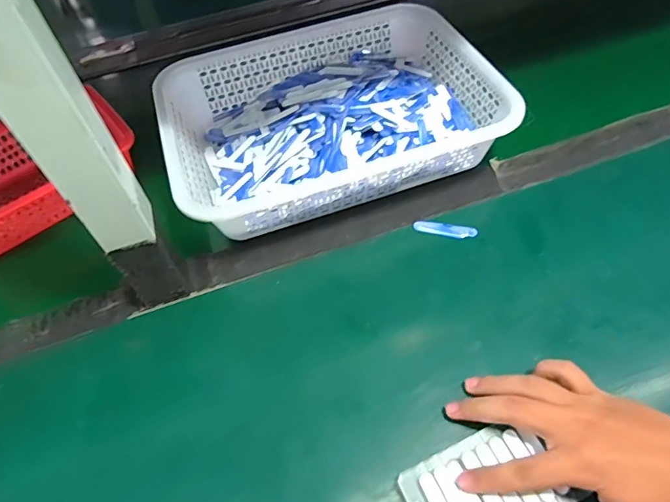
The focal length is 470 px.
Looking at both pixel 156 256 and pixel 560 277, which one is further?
pixel 560 277

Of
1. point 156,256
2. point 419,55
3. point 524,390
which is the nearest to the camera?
point 524,390

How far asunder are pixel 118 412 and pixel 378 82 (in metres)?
0.45

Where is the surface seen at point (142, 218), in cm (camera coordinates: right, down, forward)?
(-15.0, -2.6, 37.0)

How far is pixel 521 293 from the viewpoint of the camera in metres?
0.45

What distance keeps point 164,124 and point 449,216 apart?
31.8 centimetres

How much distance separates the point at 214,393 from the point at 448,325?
21.0 cm

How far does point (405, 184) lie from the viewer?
504mm

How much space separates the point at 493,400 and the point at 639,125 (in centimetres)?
39.8

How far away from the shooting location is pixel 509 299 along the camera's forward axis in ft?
1.45

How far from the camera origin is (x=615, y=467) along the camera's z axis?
30.8 centimetres

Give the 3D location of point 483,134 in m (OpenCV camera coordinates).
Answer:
(0.155, -0.123, 0.492)

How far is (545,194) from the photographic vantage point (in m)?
0.49

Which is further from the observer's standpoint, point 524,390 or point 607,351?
point 607,351

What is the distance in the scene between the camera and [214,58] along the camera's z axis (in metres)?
0.57

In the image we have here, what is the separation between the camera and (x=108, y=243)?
14.71 inches

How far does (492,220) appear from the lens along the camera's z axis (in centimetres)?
48.5

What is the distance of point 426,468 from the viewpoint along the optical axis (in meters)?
0.36

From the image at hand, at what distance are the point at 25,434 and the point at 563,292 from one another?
48.5 centimetres

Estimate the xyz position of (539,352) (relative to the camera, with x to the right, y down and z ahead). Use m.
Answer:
(0.176, 0.086, 0.411)

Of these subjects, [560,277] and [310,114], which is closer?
[560,277]

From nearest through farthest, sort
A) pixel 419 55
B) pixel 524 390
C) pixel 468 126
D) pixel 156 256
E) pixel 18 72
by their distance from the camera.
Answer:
1. pixel 18 72
2. pixel 524 390
3. pixel 156 256
4. pixel 468 126
5. pixel 419 55

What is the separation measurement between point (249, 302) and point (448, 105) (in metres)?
0.33
